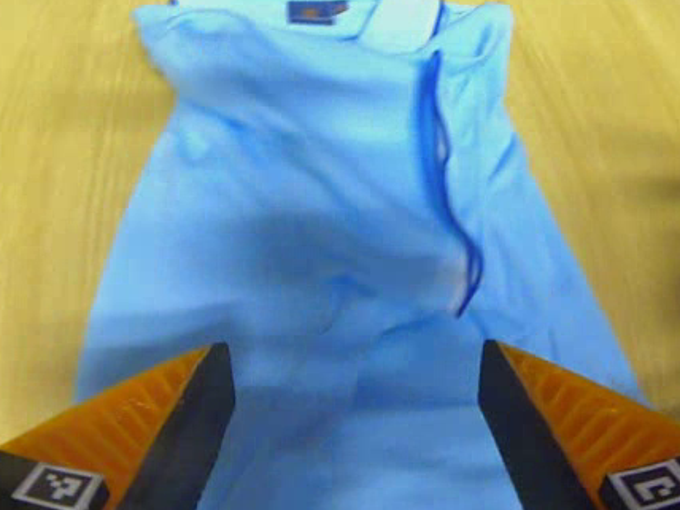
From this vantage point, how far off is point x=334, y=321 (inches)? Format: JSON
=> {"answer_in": 8.8}
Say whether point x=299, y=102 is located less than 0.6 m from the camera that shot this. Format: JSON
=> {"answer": true}
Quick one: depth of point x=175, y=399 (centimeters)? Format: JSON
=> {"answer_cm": 12.7}
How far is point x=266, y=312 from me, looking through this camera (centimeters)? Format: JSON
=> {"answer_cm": 22.2}
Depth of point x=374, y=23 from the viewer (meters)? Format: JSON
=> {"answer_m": 0.283}
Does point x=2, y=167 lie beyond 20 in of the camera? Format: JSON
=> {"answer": false}
